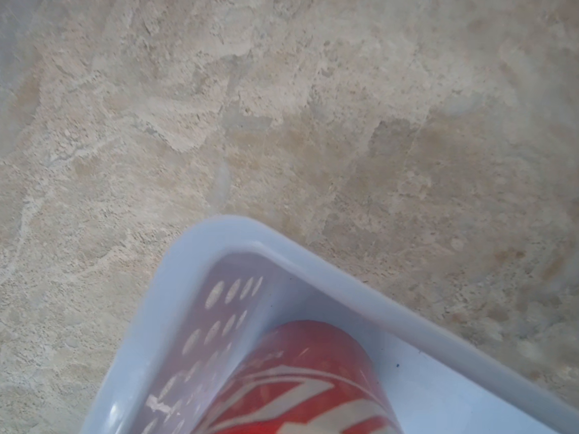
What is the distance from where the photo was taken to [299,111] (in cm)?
17.2

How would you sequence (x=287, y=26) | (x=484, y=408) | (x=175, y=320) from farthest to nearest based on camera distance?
(x=287, y=26) > (x=484, y=408) > (x=175, y=320)

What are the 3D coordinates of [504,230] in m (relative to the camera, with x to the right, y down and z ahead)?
(0.097, 0.007, 0.154)

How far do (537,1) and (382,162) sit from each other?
0.297ft

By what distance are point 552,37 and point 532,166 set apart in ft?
0.171

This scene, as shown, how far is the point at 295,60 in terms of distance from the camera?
17.5cm

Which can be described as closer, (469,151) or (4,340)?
(469,151)

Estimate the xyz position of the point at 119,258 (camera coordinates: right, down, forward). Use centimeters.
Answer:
(-8.9, 2.1, 17.8)

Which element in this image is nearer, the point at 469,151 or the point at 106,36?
the point at 469,151

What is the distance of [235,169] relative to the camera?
17.4 cm

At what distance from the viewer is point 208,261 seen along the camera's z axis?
83 millimetres

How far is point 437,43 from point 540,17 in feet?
0.143

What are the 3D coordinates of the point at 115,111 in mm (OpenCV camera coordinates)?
(-90, -49, 186)

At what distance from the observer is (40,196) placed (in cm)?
18.8

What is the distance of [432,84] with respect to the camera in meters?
0.165

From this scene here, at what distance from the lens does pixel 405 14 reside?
0.556 ft

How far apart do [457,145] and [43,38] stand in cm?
21.7

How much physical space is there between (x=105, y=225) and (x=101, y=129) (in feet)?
0.153

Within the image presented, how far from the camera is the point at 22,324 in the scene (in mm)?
183

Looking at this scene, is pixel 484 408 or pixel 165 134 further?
pixel 165 134

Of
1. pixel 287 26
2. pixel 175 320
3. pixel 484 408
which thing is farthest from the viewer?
pixel 287 26

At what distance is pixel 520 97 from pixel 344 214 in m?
0.090

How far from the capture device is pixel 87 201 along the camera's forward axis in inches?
7.23
